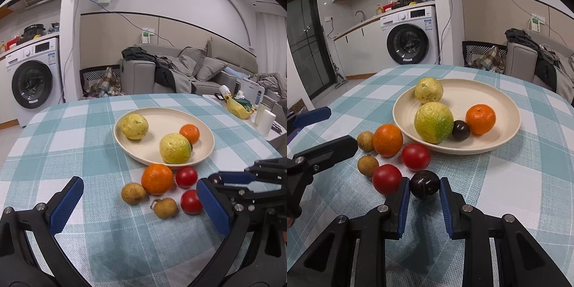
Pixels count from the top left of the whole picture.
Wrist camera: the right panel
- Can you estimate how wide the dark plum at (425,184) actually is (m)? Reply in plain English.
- The dark plum at (425,184) is approximately 0.026 metres in width.
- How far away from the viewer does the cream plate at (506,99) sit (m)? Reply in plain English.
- The camera sees the cream plate at (506,99) at a depth of 0.199 metres.
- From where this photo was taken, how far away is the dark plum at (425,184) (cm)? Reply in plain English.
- The dark plum at (425,184) lies at roughly 11.2 centimetres from the camera.
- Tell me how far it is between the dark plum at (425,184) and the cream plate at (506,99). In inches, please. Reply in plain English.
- In the real scene, the dark plum at (425,184) and the cream plate at (506,99) are separated by 7.9 inches, point to point.
